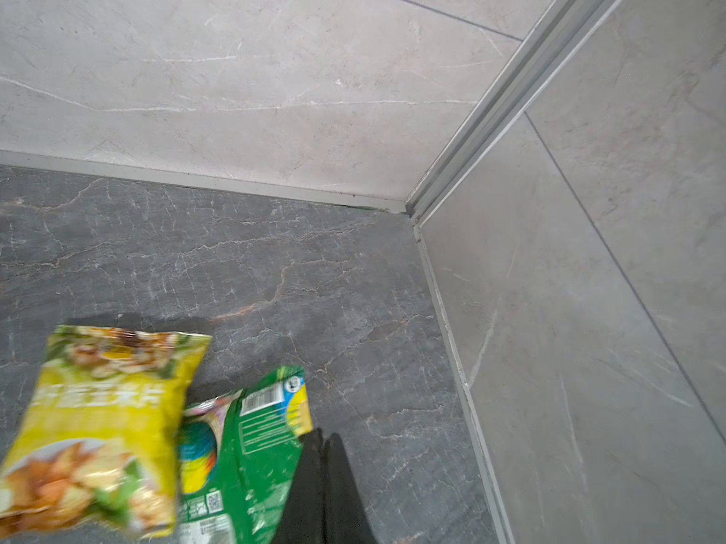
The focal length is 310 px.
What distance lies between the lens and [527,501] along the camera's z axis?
0.369 m

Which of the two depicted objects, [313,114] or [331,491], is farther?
[313,114]

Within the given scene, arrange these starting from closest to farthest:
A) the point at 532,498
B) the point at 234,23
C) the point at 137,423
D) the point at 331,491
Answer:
the point at 331,491 < the point at 137,423 < the point at 234,23 < the point at 532,498

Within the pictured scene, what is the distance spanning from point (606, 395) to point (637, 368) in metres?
0.036

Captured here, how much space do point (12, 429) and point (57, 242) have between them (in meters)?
0.164

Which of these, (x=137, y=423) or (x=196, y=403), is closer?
(x=137, y=423)

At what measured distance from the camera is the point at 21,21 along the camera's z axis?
8.82 inches

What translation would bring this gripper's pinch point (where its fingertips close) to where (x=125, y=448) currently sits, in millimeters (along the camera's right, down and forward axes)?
(-155, 66, 101)

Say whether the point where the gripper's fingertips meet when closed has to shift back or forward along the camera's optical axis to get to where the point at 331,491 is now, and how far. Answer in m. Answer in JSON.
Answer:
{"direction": "back", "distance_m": 0.027}

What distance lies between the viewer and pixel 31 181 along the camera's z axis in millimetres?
289

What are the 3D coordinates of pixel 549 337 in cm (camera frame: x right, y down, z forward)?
(19.7, 6.6, 35.7)

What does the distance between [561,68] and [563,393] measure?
31.8 cm

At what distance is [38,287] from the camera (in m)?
0.252

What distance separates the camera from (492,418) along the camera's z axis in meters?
0.414

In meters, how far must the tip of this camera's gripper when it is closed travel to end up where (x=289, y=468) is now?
0.152

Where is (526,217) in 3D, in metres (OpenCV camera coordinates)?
(0.187, -0.059, 0.383)

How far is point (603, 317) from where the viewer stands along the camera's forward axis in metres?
0.314

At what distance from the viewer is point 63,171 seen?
1.006 feet

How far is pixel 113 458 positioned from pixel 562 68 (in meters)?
0.521

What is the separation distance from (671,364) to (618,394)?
0.154 feet

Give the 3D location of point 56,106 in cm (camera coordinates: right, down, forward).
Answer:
(-32.3, -16.4, 28.2)

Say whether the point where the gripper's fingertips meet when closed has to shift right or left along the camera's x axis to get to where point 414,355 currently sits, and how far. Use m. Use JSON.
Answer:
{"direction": "right", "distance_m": 0.073}

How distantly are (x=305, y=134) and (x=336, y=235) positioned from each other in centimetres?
12.8

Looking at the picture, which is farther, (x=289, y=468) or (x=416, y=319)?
(x=416, y=319)

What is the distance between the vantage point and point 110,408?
0.205m

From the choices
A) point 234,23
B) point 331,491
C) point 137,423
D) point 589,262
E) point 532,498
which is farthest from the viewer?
point 532,498

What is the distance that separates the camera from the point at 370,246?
435mm
